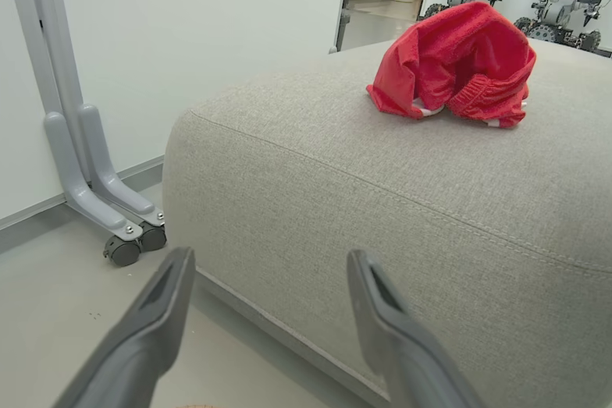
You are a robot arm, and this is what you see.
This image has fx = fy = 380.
**Question:** If this photo were cut into a left photo and a right photo, which one, right or left, would the caster mostly fit into?
**Answer:** left

**Question:** If this photo were cut into a left photo and a right photo, which one, left or right, would the garment at (457, 62) mostly be missing from?
**Answer:** left

**Question:** To set a cup down right next to the caster, which side of the image should it go on, right or left?
**Answer:** left

